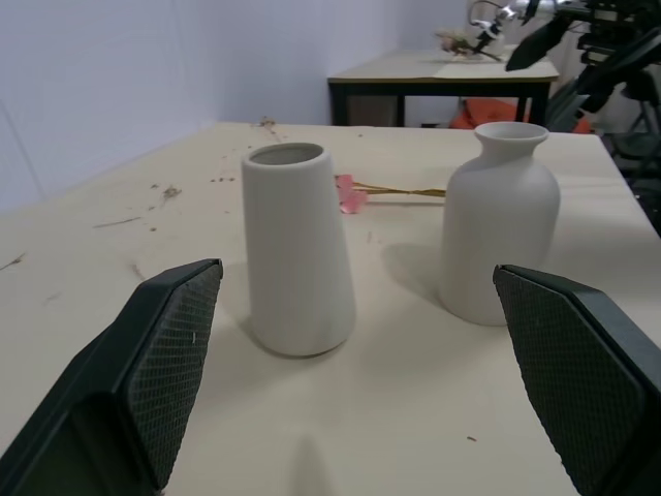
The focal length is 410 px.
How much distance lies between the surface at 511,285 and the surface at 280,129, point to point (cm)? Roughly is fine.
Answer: approximately 81 centimetres
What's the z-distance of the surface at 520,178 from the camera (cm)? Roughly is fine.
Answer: approximately 24 centimetres
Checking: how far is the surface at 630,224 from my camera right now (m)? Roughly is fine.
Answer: approximately 0.40 metres
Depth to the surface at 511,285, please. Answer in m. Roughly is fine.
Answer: approximately 0.10 metres
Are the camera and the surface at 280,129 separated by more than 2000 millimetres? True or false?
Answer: false
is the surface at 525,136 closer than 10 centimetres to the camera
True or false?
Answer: false
